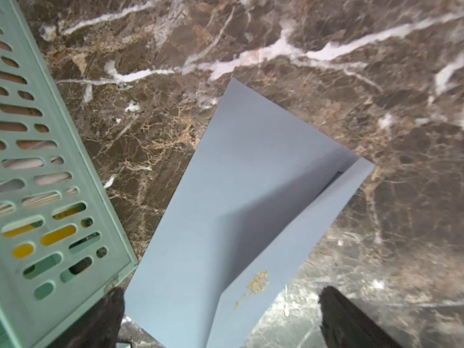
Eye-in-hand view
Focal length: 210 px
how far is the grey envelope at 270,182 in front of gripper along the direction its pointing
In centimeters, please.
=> 7.2
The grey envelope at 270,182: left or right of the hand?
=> right
